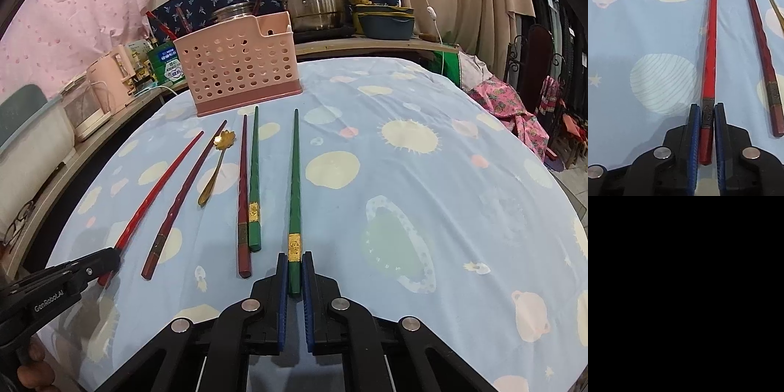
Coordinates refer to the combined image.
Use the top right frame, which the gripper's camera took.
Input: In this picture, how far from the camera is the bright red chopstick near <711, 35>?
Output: Measured from the camera, the bright red chopstick near <711, 35> is 16.6 cm away.
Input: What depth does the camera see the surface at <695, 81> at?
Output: Seen from the camera, the surface at <695, 81> lies at a depth of 15.0 cm.
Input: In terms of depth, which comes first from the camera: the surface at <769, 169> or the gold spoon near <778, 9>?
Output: Depth-wise, of the surface at <769, 169> and the gold spoon near <778, 9>, the nearer is the surface at <769, 169>.
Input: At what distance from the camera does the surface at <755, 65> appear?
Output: From the viewpoint of this photo, the surface at <755, 65> is 16.0 cm away.
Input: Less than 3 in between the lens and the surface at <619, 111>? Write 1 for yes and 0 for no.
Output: 0
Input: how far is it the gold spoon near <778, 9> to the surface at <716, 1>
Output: The vector from the gold spoon near <778, 9> to the surface at <716, 1> has a length of 6.5 cm.
